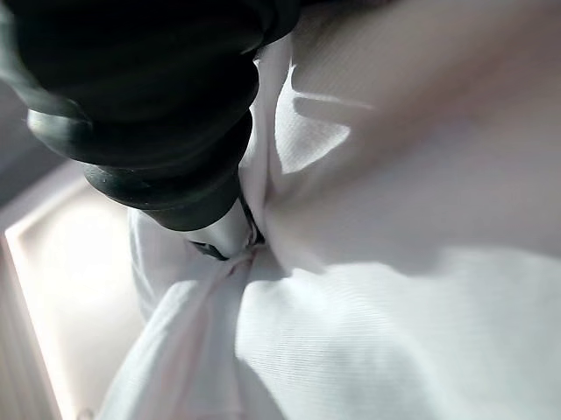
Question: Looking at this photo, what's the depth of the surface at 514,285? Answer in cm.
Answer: Somewhere near 8.5 cm.

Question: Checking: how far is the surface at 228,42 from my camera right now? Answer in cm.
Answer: Close to 5.2 cm.

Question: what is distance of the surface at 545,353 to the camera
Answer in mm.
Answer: 79 mm or so.

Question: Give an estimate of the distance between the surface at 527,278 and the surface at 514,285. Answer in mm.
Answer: It's about 4 mm.

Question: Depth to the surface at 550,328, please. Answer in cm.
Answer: About 8.0 cm from the camera.

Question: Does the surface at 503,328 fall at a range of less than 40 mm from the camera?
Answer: No.

